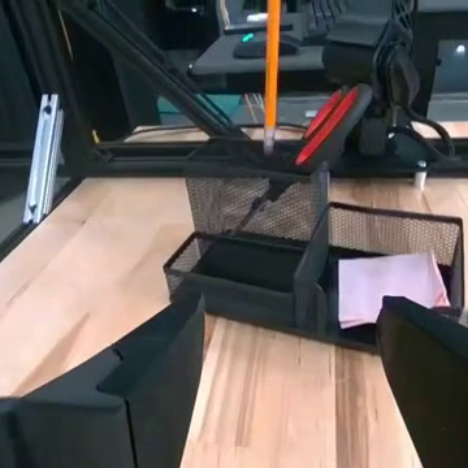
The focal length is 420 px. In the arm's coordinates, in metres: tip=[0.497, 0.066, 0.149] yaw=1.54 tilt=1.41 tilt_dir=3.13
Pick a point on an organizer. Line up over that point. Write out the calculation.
Organizer: at (313, 265)
Spot straight below the gripper: below the picture
Offset right in the picture ≈ 0.022 m
Offset up in the picture ≈ 0.180 m
Picture right, in the arm's axes = (cos(yaw), sin(yaw)) = (cos(1.54), sin(1.54)) = (0.031, 1.000)
Picture up, in the arm's axes = (-sin(yaw), cos(yaw)) = (-1.000, 0.031)
Move = offset right · picture right + offset up · picture up = 0.022 · (0.031, 1.000) + 0.180 · (-1.000, 0.031) = (-0.179, 0.028) m
New position = tip + move = (0.497, 0.066) + (-0.179, 0.028) = (0.318, 0.094) m
Length of the move = √((-0.179)² + 0.028²) = 0.181 m
Lined up before moving (within 0.02 m)? 0.181 ≥ 0.02, so no
